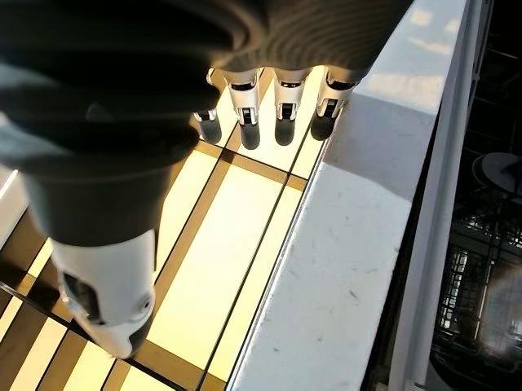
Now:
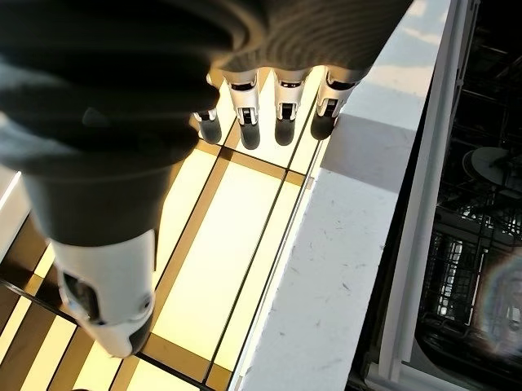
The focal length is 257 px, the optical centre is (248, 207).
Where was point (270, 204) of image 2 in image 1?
[270, 209]
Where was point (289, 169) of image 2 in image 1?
[290, 173]
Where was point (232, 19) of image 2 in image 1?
on the gripper
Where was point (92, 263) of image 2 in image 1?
on the gripper
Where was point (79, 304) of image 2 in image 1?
on the gripper
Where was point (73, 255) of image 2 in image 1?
on the gripper
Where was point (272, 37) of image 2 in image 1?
on the gripper
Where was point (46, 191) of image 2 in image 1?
on the gripper
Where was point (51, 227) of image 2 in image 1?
on the gripper
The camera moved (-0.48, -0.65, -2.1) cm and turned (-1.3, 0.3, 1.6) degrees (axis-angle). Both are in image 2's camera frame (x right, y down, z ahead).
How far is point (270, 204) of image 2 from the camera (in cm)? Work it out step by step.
Same point in image 1: (270, 209)
Lens distortion: small
Corrected for the turn = (270, 209) rotated by (1.3, -0.3, -1.6) degrees = (269, 203)
Shift in x = 269 - 270 = -1 px, too small to triangulate
Estimated depth ~ 86.1 cm
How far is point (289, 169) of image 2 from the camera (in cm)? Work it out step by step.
Same point in image 1: (290, 173)
Lens distortion: small
Corrected for the turn = (290, 173) rotated by (1.3, -0.3, -1.6) degrees = (288, 166)
Shift in y = 166 - 169 = -3 px, too small to triangulate
Estimated depth ~ 87.6 cm
